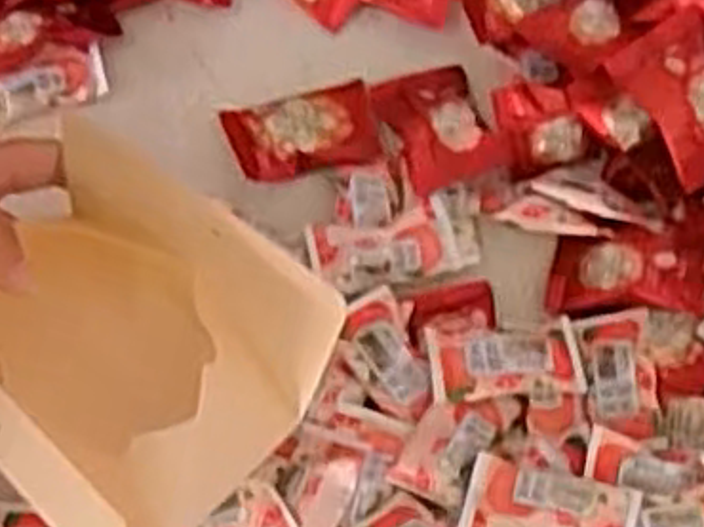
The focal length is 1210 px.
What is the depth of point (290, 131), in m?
0.633
